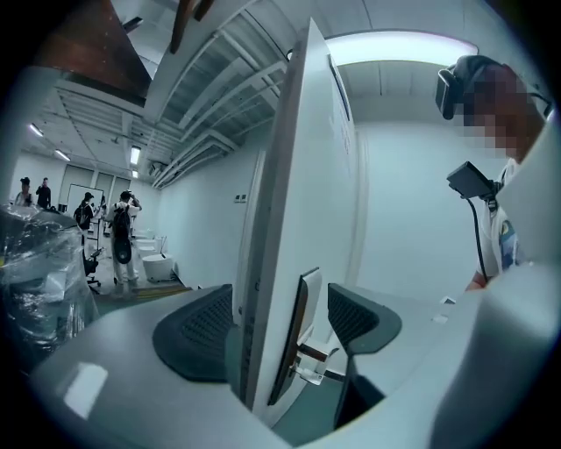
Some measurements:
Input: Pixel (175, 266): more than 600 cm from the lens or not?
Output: nope
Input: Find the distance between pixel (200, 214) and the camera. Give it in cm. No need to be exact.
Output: approx. 202 cm
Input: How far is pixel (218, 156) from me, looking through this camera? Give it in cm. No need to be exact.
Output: approx. 195 cm
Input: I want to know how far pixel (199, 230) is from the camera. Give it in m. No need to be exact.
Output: approx. 1.98 m
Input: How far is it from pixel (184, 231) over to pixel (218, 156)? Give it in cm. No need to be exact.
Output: approx. 157 cm
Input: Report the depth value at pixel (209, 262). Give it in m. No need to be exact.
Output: approx. 1.76 m
